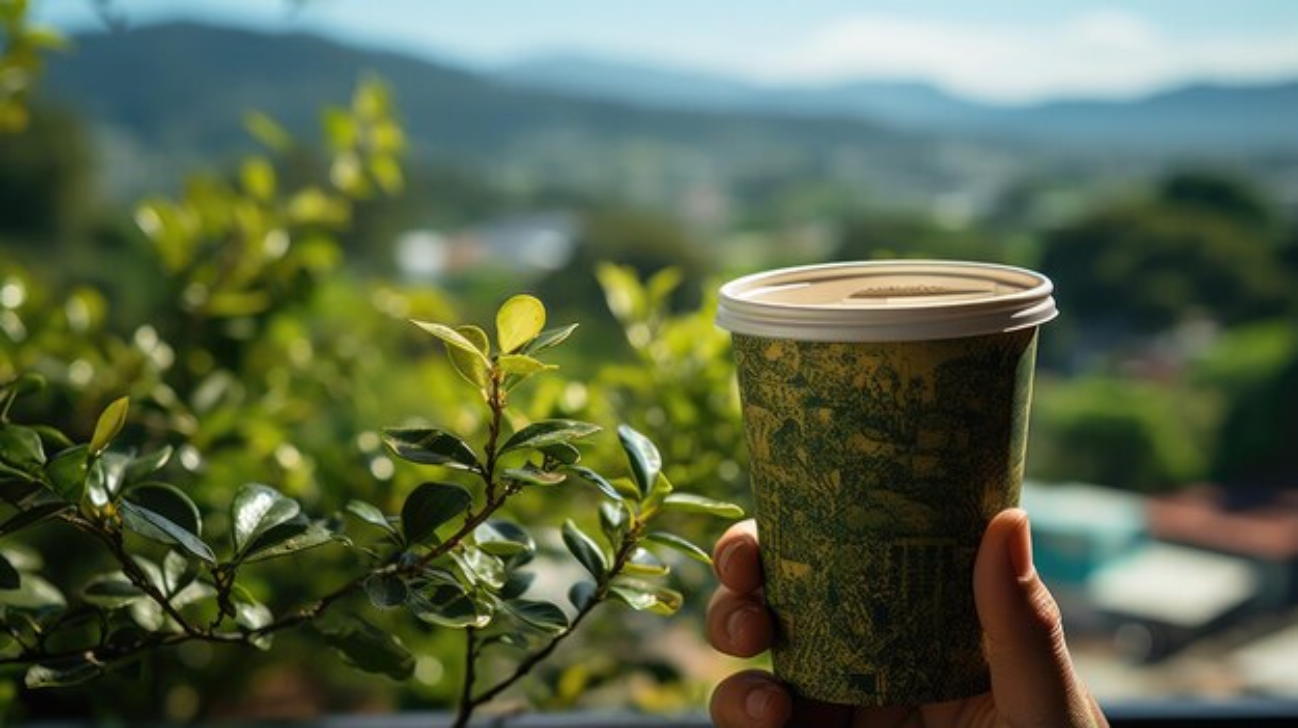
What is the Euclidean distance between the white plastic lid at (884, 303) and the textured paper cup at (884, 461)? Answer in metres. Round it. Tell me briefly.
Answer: I'd say 0.04 m.
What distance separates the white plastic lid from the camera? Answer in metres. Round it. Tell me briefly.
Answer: Estimated at 0.51 m.
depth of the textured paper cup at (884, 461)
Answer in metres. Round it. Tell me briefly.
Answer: About 0.51 m from the camera.
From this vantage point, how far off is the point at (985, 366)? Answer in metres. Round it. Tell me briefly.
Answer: About 0.50 m.
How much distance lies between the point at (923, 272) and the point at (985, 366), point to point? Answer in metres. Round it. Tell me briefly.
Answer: Looks like 0.05 m.
